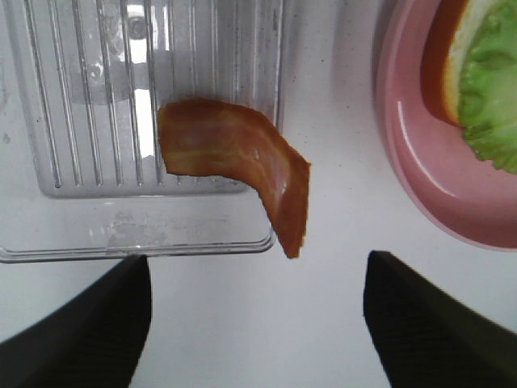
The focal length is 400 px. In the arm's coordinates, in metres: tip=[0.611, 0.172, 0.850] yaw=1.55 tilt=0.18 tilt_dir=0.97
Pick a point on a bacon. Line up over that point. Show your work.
Bacon: at (208, 137)
Going straight down, the gripper lands at: (223, 142)
Error right in the picture ≈ -0.008 m
Error up in the picture ≈ 0.002 m
Picture right, in the arm's axes = (cos(yaw), sin(yaw)) = (cos(1.55), sin(1.55)) = (0.021, 1.000)
Picture up, in the arm's axes = (-sin(yaw), cos(yaw)) = (-1.000, 0.021)
Move = error right × picture right + error up × picture up = -0.008 × (0.021, 1.000) + 0.002 × (-1.000, 0.021) = (-0.002, -0.008) m
Goal = tip + move = (0.611, 0.172) + (-0.002, -0.008) = (0.609, 0.164) m
Length of the move = √((-0.002)² + (-0.008)²) = 0.008 m
Lined up already (within 0.02 m)? 0.008 < 0.02, so yes
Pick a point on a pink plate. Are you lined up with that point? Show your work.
Pink plate: at (467, 197)
Going straight down, the gripper lands at: (223, 142)
Error right in the picture ≈ 0.152 m
Error up in the picture ≈ -0.040 m
Picture right, in the arm's axes = (cos(yaw), sin(yaw)) = (cos(1.55), sin(1.55)) = (0.021, 1.000)
Picture up, in the arm's axes = (-sin(yaw), cos(yaw)) = (-1.000, 0.021)
Move = error right × picture right + error up × picture up = 0.152 × (0.021, 1.000) + (-0.040) × (-1.000, 0.021) = (0.043, 0.151) m
Goal = tip + move = (0.611, 0.172) + (0.043, 0.151) = (0.654, 0.323) m
Length of the move = √(0.043² + 0.151²) = 0.157 m
Lined up (within 0.02 m)? 0.157 ≥ 0.02, so no
